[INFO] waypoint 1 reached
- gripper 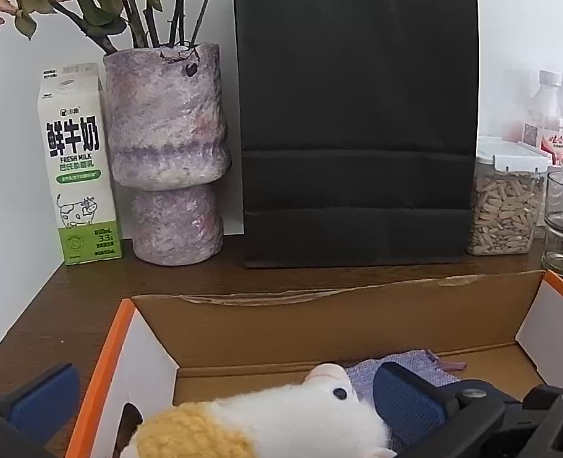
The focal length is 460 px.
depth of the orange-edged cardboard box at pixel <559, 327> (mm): 305
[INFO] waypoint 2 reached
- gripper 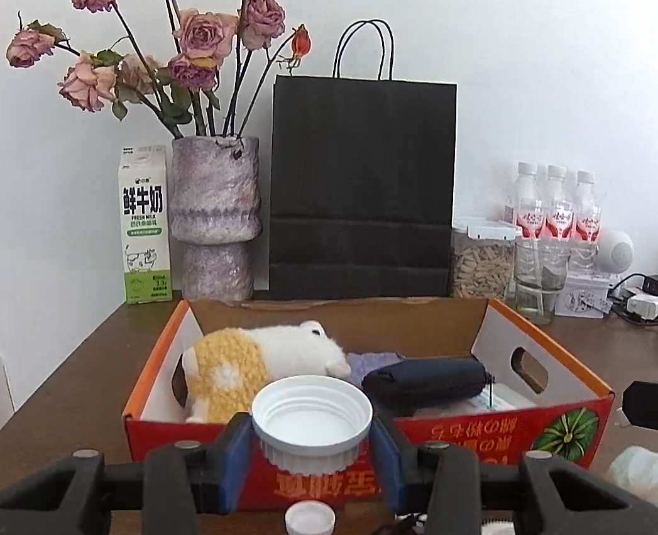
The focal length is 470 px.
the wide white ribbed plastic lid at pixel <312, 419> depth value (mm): 144
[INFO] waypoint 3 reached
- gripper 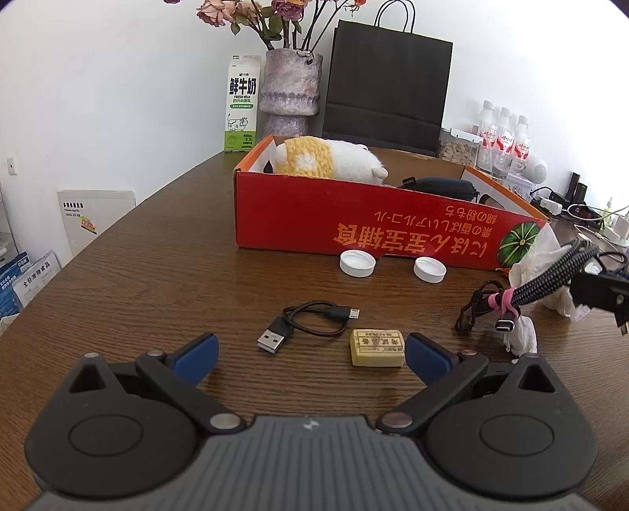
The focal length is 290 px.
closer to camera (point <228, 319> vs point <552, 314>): point <228, 319>
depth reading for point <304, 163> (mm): 272
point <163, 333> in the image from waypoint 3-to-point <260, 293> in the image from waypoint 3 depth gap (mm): 47
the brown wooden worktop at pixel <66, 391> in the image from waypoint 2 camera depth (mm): 399
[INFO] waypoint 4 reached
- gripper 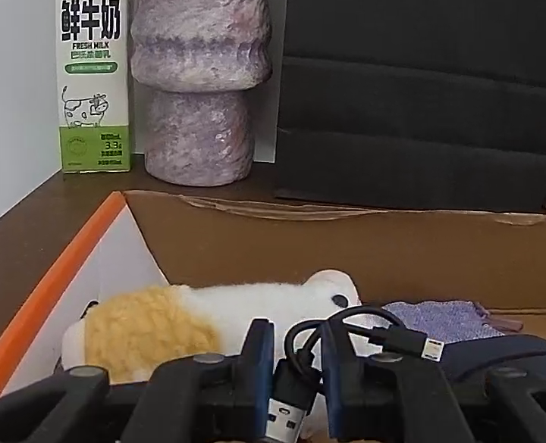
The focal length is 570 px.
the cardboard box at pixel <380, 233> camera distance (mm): 326
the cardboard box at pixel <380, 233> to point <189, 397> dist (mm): 250
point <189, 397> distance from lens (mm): 88
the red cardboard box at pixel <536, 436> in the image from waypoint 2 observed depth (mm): 275
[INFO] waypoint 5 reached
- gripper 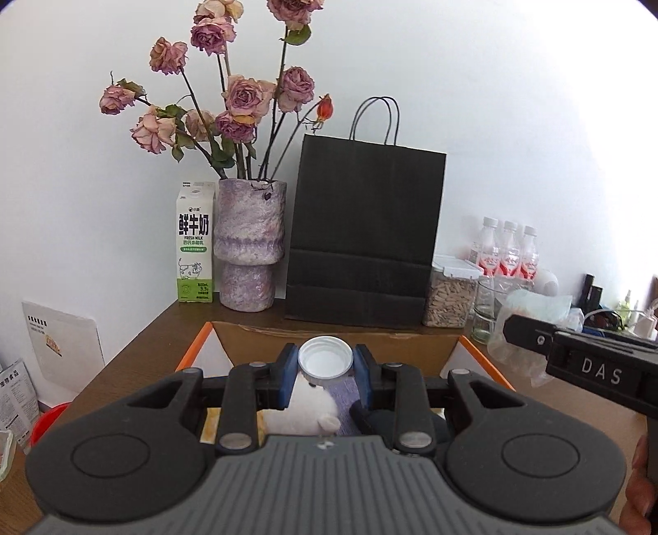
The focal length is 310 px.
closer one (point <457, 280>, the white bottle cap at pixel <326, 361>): white bottle cap at pixel <326, 361>
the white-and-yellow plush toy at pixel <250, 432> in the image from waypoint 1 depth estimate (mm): 175
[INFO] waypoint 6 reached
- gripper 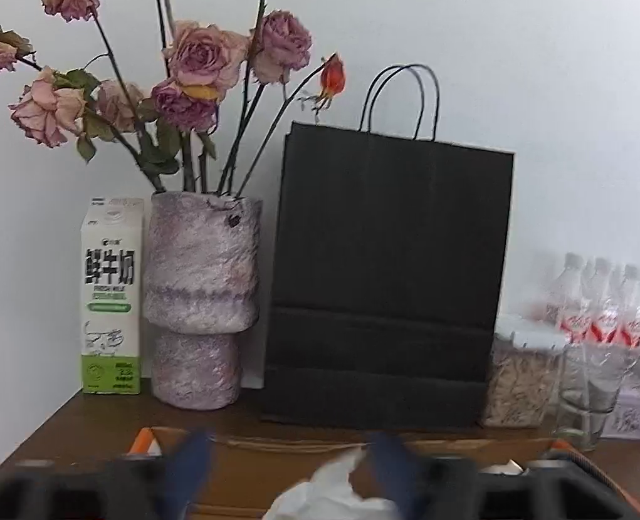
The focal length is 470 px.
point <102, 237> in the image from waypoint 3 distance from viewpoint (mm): 258
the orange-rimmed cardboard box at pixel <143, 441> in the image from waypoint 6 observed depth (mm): 276
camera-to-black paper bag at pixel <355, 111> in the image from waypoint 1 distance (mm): 461
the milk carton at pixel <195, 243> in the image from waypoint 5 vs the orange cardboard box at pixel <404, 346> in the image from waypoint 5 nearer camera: orange cardboard box
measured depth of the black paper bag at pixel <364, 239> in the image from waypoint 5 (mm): 525
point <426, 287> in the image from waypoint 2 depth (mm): 666
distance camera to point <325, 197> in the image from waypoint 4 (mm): 515
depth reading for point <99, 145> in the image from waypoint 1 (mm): 481
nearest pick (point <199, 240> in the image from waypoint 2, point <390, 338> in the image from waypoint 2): point <390, 338> in the image from waypoint 2
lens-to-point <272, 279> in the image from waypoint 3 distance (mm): 229
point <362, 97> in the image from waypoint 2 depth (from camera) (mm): 620
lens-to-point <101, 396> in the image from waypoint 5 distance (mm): 273
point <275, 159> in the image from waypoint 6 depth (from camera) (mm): 571
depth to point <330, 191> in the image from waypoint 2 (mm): 640
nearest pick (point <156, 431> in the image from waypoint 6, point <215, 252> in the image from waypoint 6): point <156, 431> in the image from waypoint 6
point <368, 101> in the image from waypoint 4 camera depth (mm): 481
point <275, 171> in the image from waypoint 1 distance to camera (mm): 477
